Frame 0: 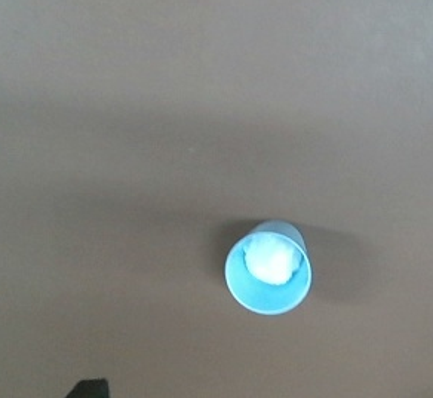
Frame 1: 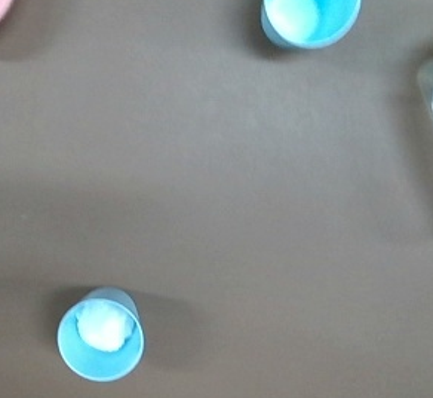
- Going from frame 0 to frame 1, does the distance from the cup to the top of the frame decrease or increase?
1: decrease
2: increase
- 2: increase
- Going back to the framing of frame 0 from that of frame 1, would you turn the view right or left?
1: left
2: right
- 1: left
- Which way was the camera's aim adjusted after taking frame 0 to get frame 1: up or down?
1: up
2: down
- 1: up
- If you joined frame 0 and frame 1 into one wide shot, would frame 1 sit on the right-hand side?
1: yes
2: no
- 1: yes
